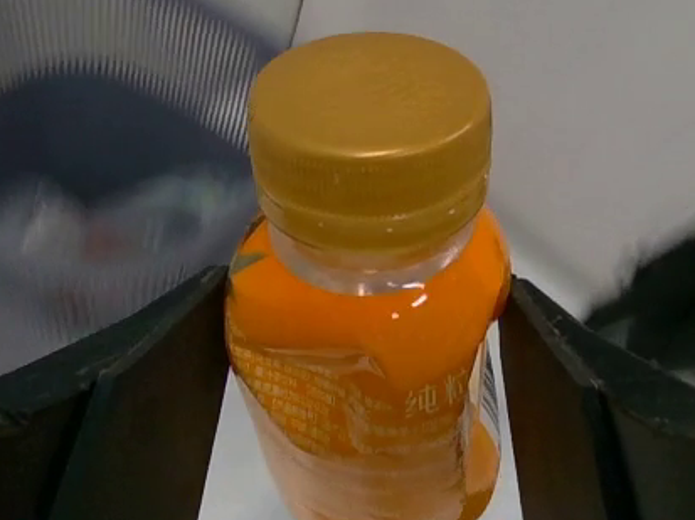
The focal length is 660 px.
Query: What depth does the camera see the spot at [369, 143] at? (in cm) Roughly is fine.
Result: 10 cm
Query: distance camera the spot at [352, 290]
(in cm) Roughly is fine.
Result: 11 cm
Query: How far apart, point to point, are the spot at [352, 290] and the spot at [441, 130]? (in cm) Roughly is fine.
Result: 3 cm
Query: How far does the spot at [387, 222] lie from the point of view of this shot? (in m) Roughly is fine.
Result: 0.10 m
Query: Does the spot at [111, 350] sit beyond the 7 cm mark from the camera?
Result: yes
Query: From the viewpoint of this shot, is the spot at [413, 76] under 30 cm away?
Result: yes
